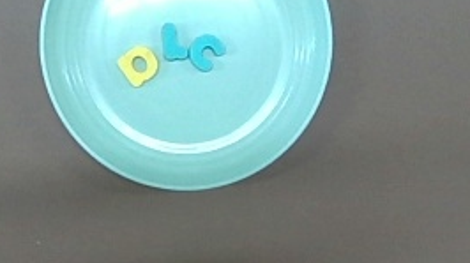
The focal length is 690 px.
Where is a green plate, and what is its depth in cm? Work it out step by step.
Position in the image: (184, 138)
Edge pixels: (39, 43), (333, 43)
Span in the image = 333 - 39 = 294 px
Real span ≈ 20.0 cm
Depth = focal length · real span / span in the image = 690 · 20.0 / 294 = 46.9 cm
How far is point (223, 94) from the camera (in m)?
0.490
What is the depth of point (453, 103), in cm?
50.1
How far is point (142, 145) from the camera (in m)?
0.489
